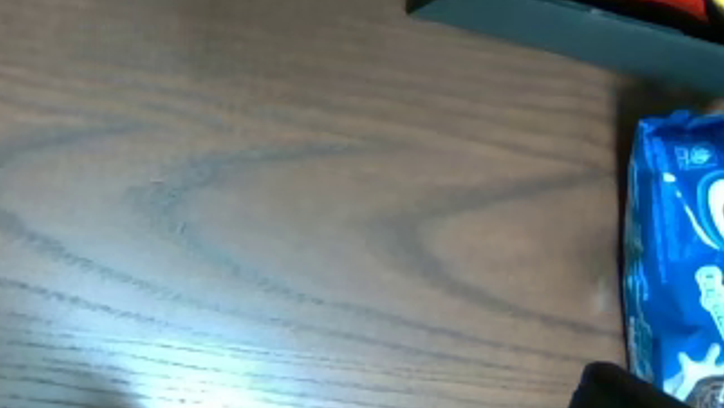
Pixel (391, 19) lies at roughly 0.33 m from the camera.
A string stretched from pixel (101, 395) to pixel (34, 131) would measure 0.12 m.
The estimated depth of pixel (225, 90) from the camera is 0.32 m.
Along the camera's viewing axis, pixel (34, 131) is 0.30 m out.
